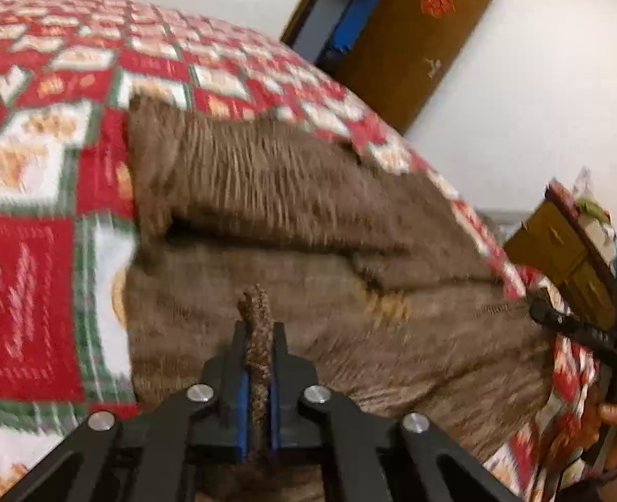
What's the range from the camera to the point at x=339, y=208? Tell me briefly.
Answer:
Depth: 24.8 cm.
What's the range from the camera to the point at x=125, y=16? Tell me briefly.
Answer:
Depth: 53.6 cm.
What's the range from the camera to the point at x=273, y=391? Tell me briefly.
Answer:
Depth: 8.2 cm.
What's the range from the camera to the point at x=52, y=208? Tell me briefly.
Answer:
Depth: 12.6 cm.
